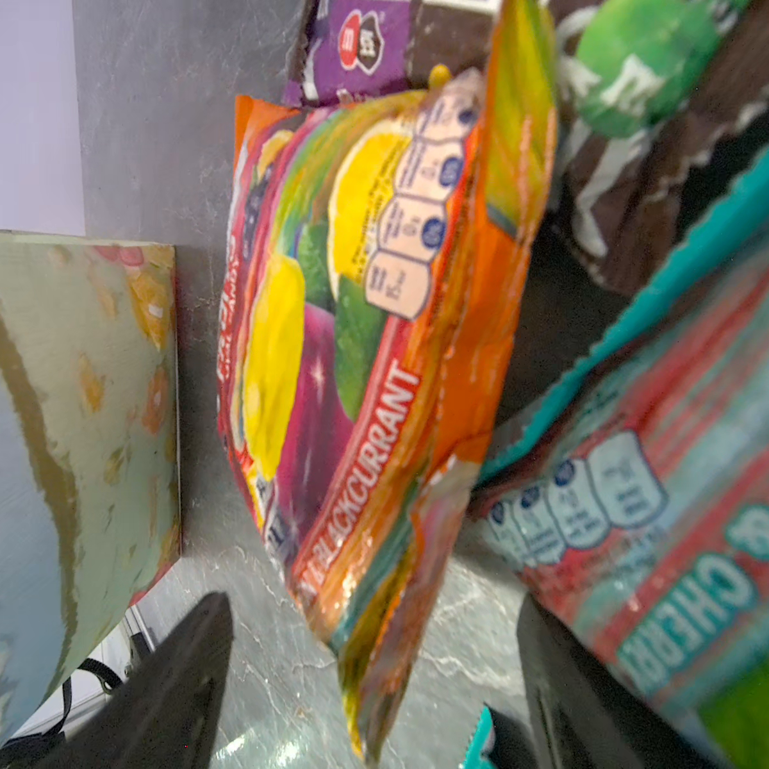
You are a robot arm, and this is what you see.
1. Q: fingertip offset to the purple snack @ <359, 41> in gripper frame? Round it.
0 centimeters left; 11 centimeters up; 6 centimeters forward
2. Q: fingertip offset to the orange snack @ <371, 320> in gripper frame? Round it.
0 centimeters left; 6 centimeters up; 1 centimeter forward
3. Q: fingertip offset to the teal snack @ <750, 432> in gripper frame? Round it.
4 centimeters right; 6 centimeters up; 2 centimeters back
